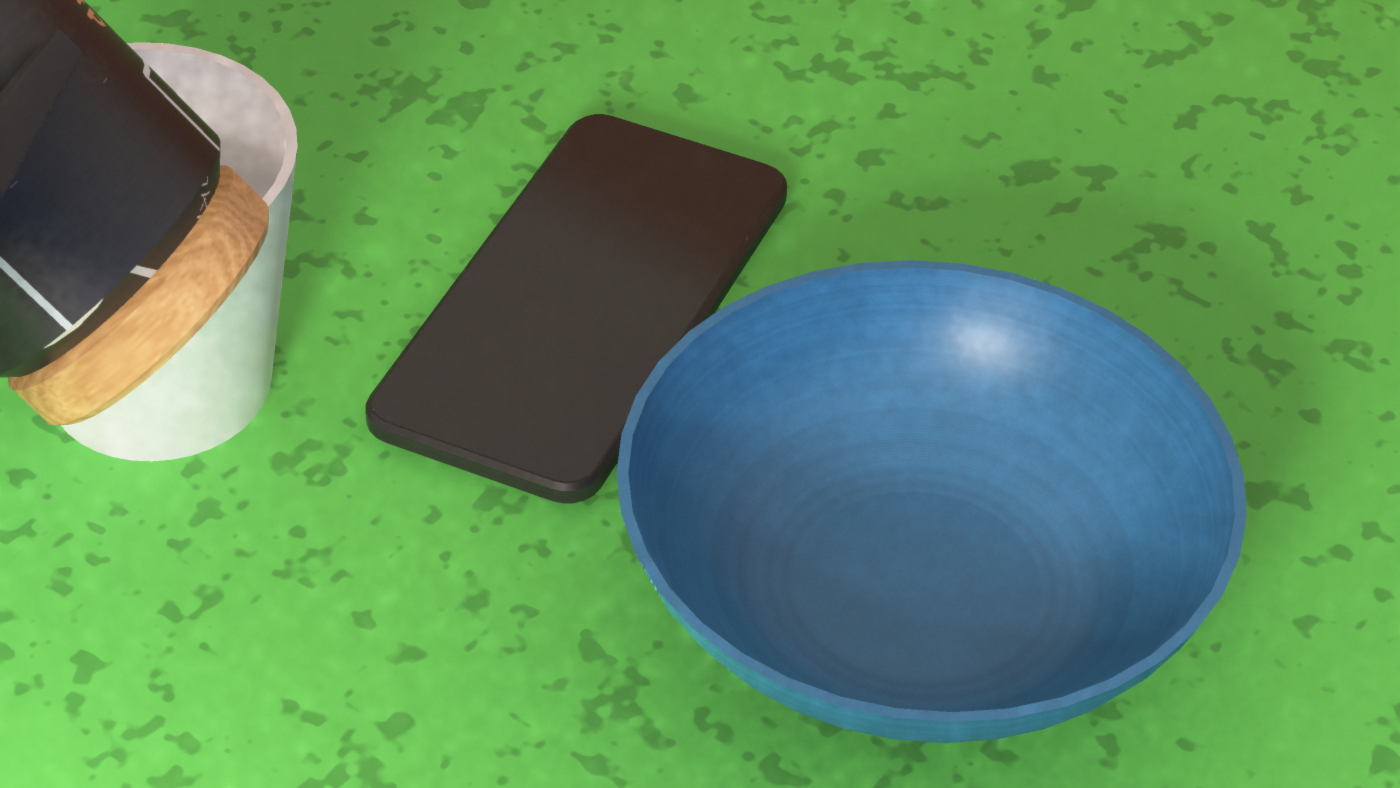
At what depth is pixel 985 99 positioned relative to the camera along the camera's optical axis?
0.98 meters

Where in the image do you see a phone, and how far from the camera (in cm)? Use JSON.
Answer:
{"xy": [575, 306], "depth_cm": 89.4}

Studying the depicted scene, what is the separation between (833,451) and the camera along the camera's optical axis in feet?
2.81

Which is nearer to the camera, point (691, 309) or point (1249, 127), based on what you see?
point (691, 309)

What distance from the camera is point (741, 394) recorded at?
0.85 metres

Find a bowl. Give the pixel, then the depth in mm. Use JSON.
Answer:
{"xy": [930, 498], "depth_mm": 849}

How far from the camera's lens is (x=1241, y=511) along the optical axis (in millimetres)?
791

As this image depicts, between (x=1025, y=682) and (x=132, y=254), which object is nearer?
(x=132, y=254)

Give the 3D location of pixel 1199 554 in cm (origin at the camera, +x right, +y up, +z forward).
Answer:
(13.0, -4.2, 80.2)

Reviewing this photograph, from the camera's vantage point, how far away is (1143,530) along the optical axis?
0.83 meters

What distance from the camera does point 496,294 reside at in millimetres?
897

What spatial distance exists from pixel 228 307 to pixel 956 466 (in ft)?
0.67

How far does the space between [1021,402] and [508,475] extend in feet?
0.47

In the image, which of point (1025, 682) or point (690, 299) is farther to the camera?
point (690, 299)

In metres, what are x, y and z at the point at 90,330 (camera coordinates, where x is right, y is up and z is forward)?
(-0.126, 0.013, 0.636)

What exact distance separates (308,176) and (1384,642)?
35.1 cm

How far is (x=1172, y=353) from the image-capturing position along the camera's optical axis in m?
0.90

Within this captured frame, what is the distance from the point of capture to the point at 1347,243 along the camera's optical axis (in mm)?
932

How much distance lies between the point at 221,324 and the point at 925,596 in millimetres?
201
